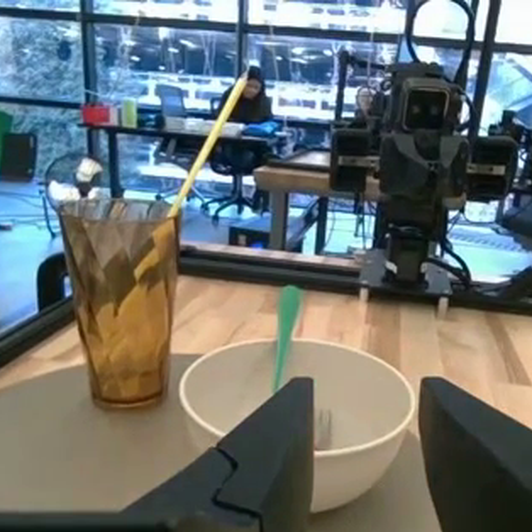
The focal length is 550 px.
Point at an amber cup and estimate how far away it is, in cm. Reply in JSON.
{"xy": [119, 231], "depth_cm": 38.8}
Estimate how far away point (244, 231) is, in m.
2.60
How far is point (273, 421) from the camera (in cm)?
8.3
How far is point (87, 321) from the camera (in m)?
0.41
